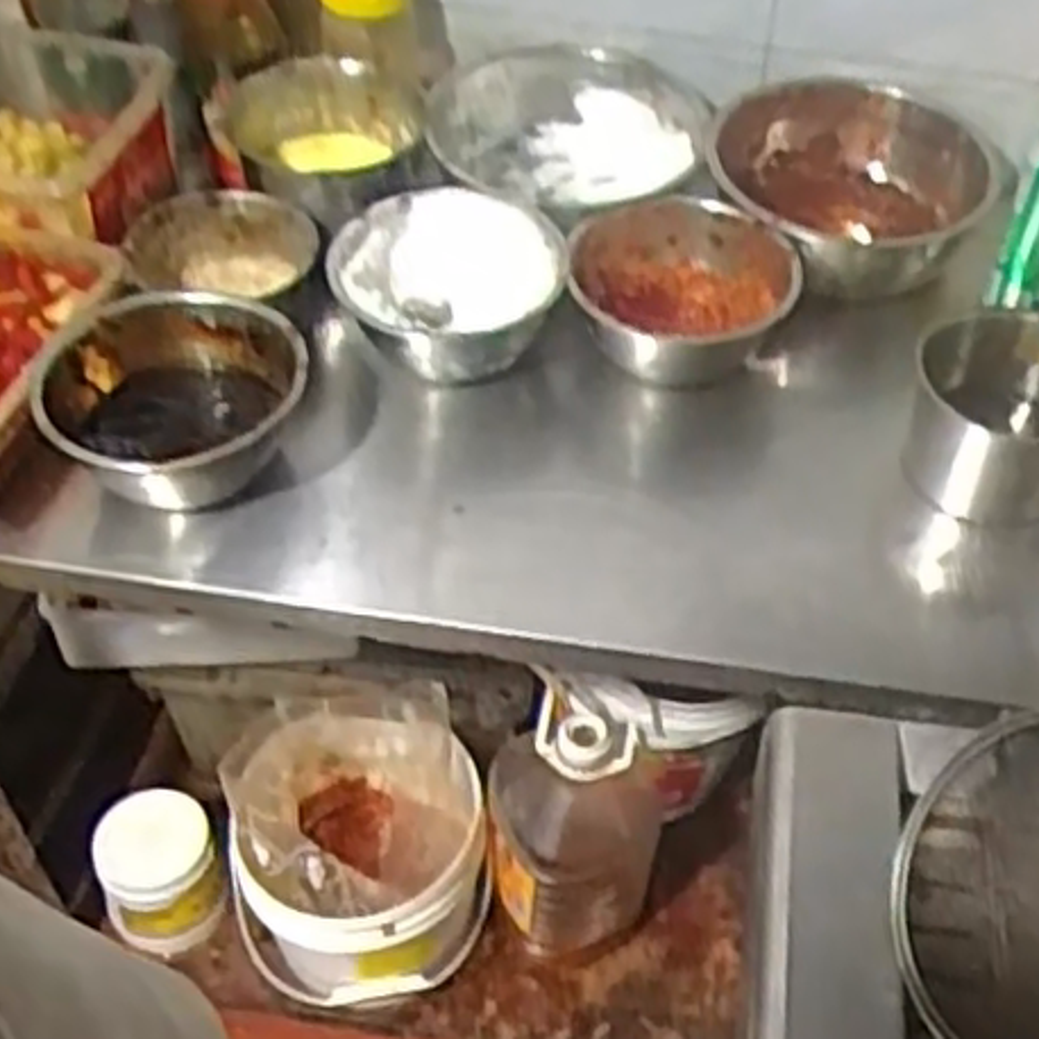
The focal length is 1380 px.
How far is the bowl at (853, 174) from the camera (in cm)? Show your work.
Endpoints: (708, 166), (999, 166)
True span ≈ 25.8 cm
Span in the image = 999 - 708 = 291 px
Depth = focal length · true span / span in the image = 1380 · 25.8 / 291 = 122.4 cm
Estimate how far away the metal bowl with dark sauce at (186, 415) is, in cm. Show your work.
Endpoints: (28, 399), (301, 399)
True span ≈ 19.2 cm
Span in the image = 301 - 28 = 273 px
Depth = focal length · true span / span in the image = 1380 · 19.2 / 273 = 97.1 cm
